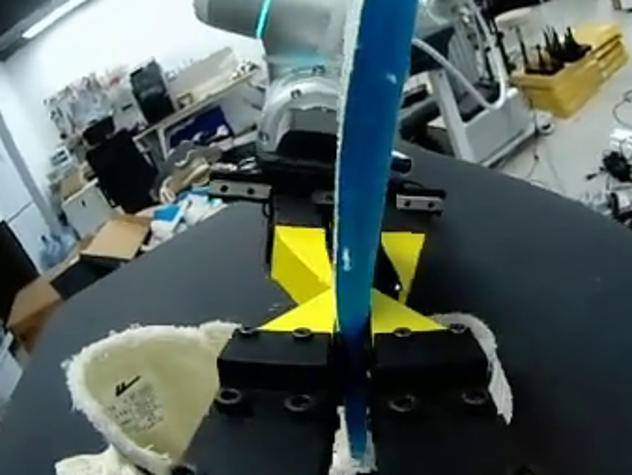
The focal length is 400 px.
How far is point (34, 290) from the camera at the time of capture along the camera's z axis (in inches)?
60.07

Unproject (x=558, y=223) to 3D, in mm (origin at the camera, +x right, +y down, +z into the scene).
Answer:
(177, -3, 253)

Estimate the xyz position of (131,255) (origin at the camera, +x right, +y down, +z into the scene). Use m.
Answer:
(-0.632, 0.087, 1.265)

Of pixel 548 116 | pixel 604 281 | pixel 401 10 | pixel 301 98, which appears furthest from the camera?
pixel 548 116

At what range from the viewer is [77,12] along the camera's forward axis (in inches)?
141.26

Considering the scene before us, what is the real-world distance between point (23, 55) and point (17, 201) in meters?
1.882

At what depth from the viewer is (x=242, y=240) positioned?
50.1cm

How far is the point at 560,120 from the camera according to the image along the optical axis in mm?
1758

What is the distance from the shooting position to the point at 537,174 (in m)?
1.533

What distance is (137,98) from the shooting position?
3.952m

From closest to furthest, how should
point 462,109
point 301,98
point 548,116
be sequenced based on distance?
point 301,98, point 462,109, point 548,116

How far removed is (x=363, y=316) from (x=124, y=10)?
507.4 cm

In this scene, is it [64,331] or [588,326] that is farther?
[64,331]

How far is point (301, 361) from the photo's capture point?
0.266ft

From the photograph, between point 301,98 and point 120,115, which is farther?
point 120,115

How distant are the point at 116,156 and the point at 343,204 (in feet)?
11.742

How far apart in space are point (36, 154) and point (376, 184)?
521.4 cm

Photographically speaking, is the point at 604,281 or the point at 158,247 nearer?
the point at 604,281

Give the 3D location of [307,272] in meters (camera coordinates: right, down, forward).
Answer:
(-0.003, 0.013, 0.148)

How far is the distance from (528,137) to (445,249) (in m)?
1.749

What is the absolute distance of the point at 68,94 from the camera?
13.078ft

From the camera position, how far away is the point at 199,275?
47.2cm

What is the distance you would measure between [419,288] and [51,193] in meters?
4.883
